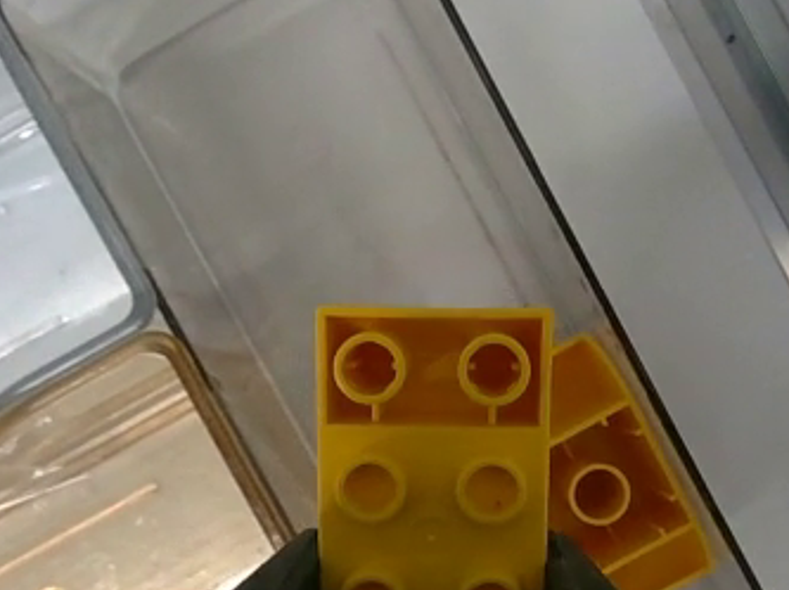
- Checking alignment with the container seen at (226, 98): does the arm go left or right?
- left
- How far am I from the yellow brick seen at (432, 477), measured at the fingertips? (Unit: centimetres)
- 2.3 cm
- So how far away from us is the container seen at (226, 98) in this picture? (Unit: centimetres)
- 23.6 cm
